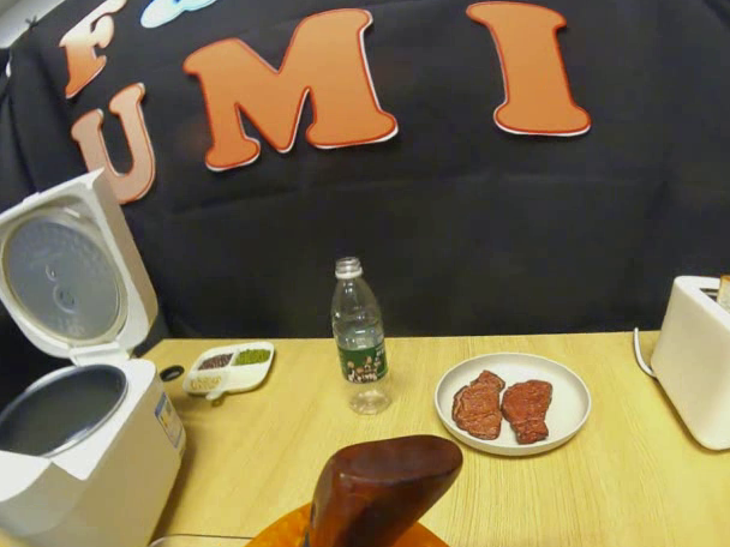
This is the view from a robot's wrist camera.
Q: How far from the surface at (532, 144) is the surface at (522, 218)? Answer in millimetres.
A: Around 152 millimeters
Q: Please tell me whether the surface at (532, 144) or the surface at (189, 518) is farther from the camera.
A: The surface at (532, 144)
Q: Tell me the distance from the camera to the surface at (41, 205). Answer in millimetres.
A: Around 304 millimeters
